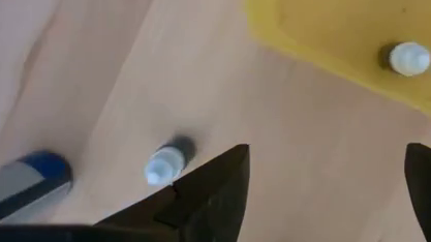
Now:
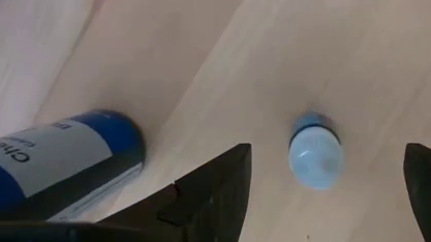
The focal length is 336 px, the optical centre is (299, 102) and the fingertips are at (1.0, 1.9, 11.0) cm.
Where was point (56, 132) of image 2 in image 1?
[4, 171]
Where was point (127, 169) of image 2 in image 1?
[57, 186]
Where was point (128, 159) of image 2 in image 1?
[57, 180]
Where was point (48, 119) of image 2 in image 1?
[0, 161]
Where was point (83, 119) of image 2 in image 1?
[24, 158]
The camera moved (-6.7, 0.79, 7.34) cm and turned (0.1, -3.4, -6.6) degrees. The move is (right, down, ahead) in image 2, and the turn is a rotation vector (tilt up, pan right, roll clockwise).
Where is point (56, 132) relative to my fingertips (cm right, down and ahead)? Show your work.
Match in image 1: (4, 171)
Lens distortion: small, but there's too little parallax to triangulate reliably
Depth ≈ 10.2 cm
Right of the camera = (x - centre x) × depth / focal length = (56 - 299) × 10.2 / 336 = -7.4 cm
Down from the camera = (y - centre y) × depth / focal length = (132 - 102) × 10.2 / 336 = 0.9 cm
Offset = (right, down, depth) - fingertips = (-7.4, 0.9, 10.2) - (1.0, 1.9, 11.0) = (-8.4, -1.0, -0.8) cm
Would closing now pinch that exact spot? no
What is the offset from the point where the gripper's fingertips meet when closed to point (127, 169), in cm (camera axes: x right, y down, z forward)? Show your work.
Match in image 1: (57, 186)
Lens distortion: too large to triangulate
Depth ≈ 12.2 cm
Right of the camera = (x - centre x) × depth / focal length = (127 - 299) × 12.2 / 336 = -6.2 cm
Down from the camera = (y - centre y) × depth / focal length = (169 - 102) × 12.2 / 336 = 2.4 cm
Offset = (right, down, depth) - fingertips = (-6.2, 2.4, 12.2) - (1.0, 1.9, 11.0) = (-7.2, 0.5, 1.2) cm
Would closing now pinch that exact spot? no
